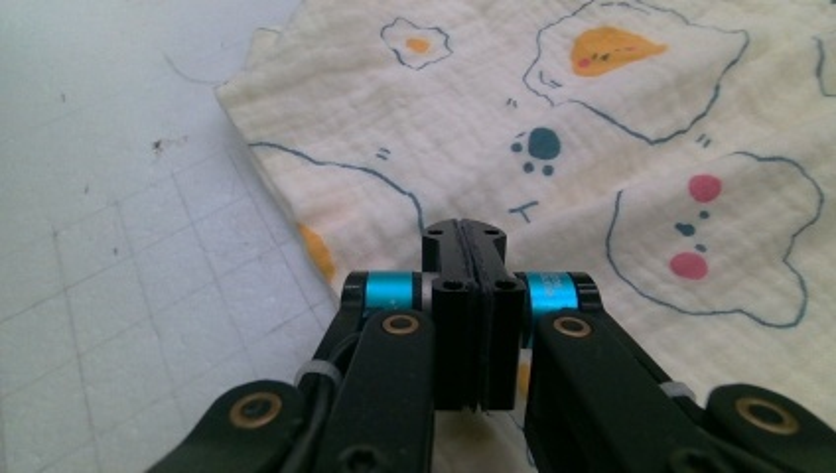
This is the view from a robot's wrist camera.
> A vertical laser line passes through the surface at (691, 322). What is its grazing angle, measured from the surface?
~90 degrees
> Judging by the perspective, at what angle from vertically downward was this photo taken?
~31 degrees
